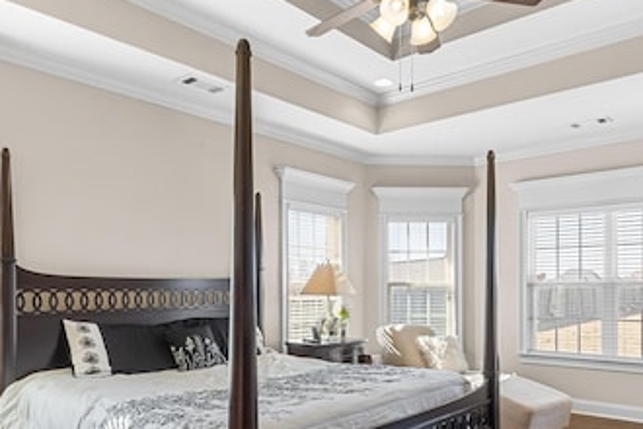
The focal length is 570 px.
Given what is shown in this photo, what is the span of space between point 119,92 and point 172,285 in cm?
141

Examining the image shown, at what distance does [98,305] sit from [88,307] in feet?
0.24

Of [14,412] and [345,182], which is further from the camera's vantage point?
[345,182]

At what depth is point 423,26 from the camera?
280 cm

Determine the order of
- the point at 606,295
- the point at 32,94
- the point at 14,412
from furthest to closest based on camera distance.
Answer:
the point at 606,295 → the point at 32,94 → the point at 14,412

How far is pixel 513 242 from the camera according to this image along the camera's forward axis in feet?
19.8

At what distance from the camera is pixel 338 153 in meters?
5.99

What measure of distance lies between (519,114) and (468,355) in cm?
271

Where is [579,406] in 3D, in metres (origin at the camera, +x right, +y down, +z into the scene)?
(2.53, 1.89, 5.37)

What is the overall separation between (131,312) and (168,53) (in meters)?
1.74

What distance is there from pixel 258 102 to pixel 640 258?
3.71 metres

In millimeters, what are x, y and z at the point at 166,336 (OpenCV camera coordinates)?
(-1045, 836, 3844)

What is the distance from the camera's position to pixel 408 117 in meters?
5.25

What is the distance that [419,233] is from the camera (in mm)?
6367

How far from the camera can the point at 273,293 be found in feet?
17.1

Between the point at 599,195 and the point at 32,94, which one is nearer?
the point at 32,94

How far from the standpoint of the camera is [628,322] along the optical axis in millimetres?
5221

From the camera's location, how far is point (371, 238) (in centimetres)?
633

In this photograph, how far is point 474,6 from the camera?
4.20 m

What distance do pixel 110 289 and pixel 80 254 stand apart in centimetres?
30

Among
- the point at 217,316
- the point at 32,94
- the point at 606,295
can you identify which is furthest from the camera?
the point at 606,295

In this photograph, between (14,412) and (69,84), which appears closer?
(14,412)

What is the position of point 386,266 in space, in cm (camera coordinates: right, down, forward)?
(73, 59, 630)
